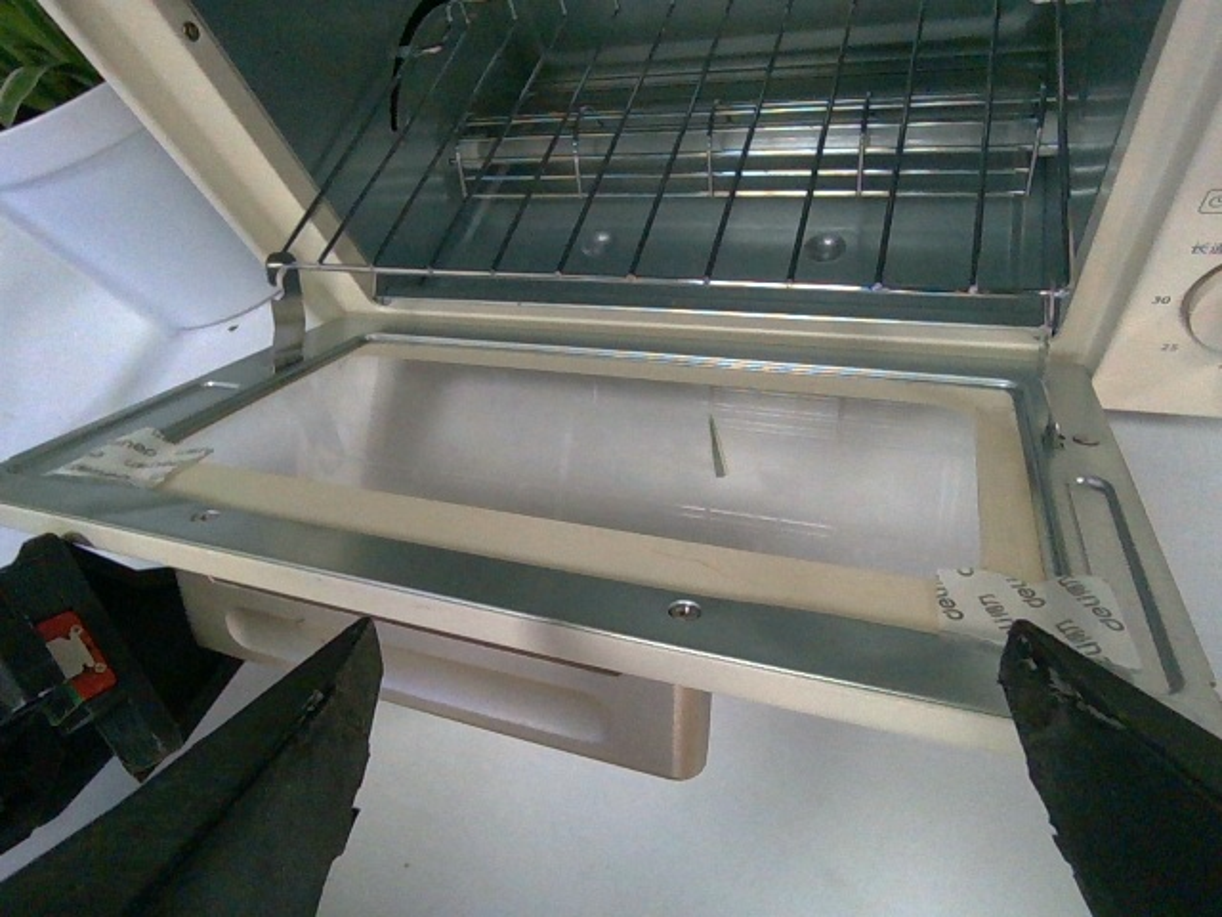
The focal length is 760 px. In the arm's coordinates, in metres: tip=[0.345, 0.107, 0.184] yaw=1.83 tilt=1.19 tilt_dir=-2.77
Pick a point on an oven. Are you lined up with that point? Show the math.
Oven: at (673, 319)
Going straight down, the gripper lands at: (775, 856)
Error right in the image ~ -0.011 m
Error up in the image ~ 0.155 m
Image right, in the arm's axes = (cos(yaw), sin(yaw)) = (cos(1.83), sin(1.83)) = (-0.256, 0.967)
Image up, in the arm's axes = (-sin(yaw), cos(yaw)) = (-0.967, -0.256)
Move = error right * image right + error up * image up = -0.011 * (-0.256, 0.967) + 0.155 * (-0.967, -0.256) = (-0.147, -0.050) m
New position = tip + move = (0.345, 0.107) + (-0.147, -0.050) = (0.198, 0.057) m
Distance to move = sqrt((-0.147)**2 + (-0.050)**2) = 0.155 m
Lined up (within 0.02 m)? 0.155 >= 0.02, so no
